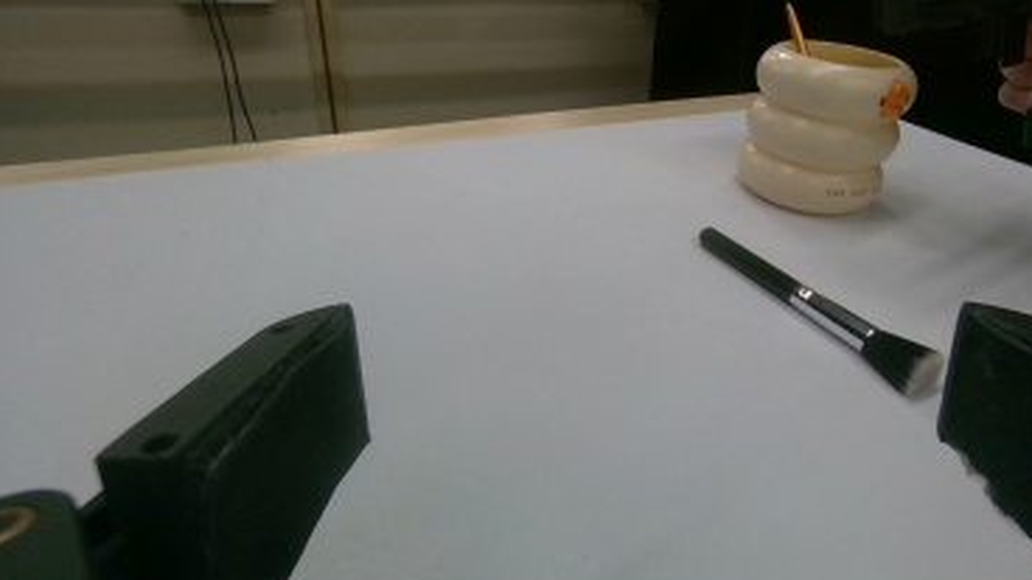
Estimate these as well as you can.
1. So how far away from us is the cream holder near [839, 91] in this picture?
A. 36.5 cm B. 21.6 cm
A
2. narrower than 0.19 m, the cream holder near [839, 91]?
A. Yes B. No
A
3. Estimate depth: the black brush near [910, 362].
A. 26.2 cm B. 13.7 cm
A
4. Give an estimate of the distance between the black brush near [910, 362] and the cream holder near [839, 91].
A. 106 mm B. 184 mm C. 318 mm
B
